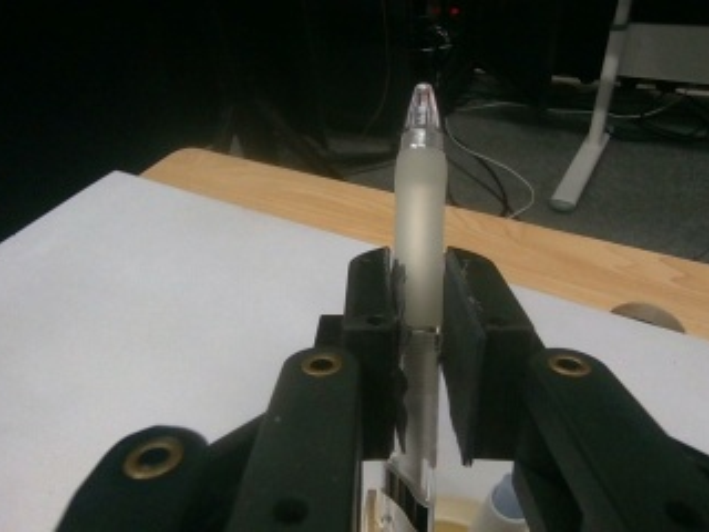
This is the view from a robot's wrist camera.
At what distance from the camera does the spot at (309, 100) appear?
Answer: That's 153.4 centimeters.
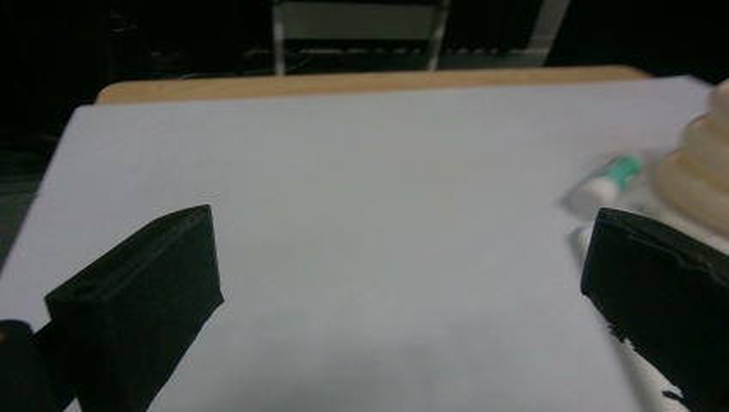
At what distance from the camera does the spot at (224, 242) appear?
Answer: That's 23.1 centimeters.
